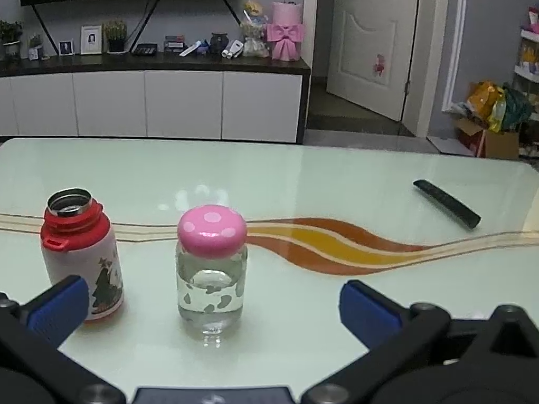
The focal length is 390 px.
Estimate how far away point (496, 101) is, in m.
1.827
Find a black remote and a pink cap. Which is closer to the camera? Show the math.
Black remote: at (458, 209), depth ≈ 57.2 cm
Pink cap: at (211, 230), depth ≈ 33.4 cm
Compare the depths: 33.4 < 57.2
Answer: pink cap
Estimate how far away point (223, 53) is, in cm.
190.3
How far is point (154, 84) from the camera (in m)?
1.802
